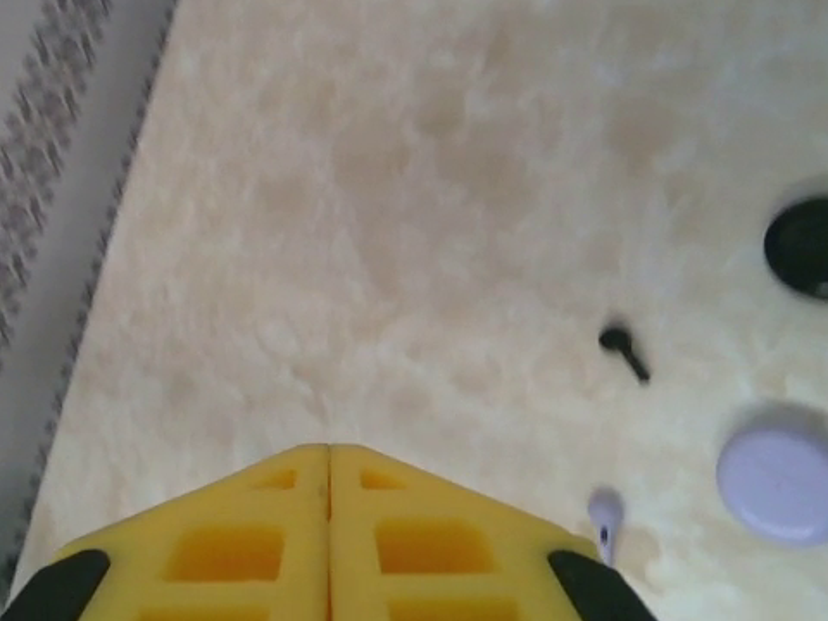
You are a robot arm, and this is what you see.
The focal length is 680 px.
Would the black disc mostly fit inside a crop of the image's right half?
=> yes
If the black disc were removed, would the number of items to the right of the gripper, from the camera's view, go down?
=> yes
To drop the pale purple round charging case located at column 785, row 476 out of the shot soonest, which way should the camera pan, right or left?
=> left
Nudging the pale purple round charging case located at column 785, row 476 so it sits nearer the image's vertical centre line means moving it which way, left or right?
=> left
